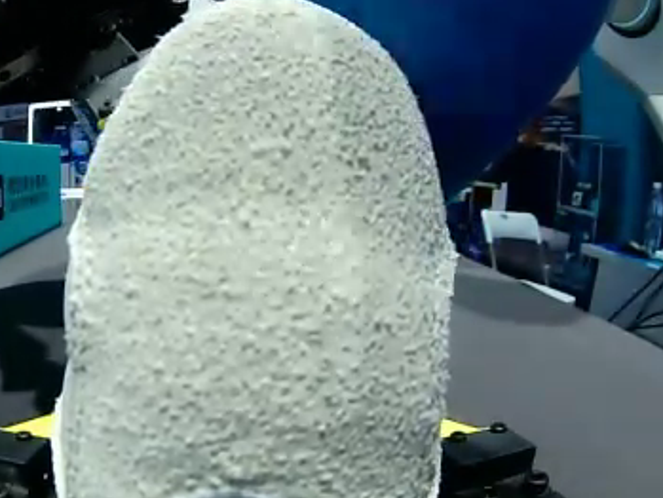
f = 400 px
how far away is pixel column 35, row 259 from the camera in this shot ~36.3 centimetres
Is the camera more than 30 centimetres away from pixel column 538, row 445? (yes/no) no
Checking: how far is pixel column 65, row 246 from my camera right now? ~43.5 centimetres
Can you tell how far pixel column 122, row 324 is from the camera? ~4.5 centimetres
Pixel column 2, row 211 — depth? ~35.7 centimetres
